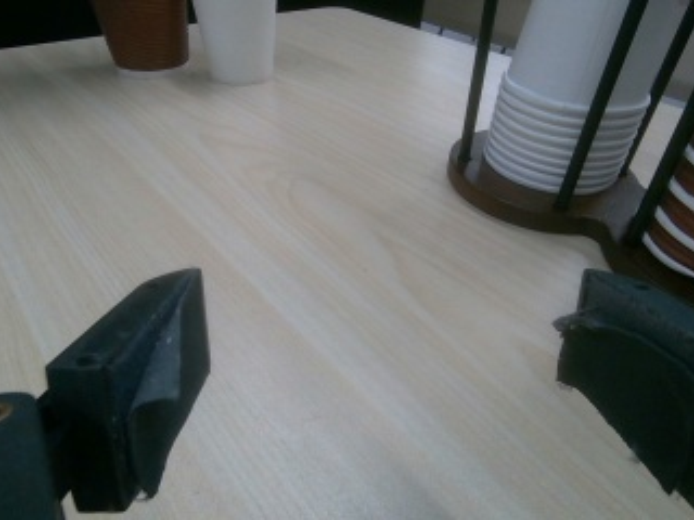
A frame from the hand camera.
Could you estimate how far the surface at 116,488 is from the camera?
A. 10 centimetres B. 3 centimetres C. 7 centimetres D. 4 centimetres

C. 7 centimetres

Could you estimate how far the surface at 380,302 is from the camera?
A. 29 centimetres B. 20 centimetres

B. 20 centimetres

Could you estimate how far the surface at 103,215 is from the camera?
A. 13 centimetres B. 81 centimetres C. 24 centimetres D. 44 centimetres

C. 24 centimetres

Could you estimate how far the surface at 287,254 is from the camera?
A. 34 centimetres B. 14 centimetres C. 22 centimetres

C. 22 centimetres

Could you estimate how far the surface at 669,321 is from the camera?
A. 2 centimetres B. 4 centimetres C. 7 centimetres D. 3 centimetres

C. 7 centimetres

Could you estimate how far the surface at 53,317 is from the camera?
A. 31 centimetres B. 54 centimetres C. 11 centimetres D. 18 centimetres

D. 18 centimetres

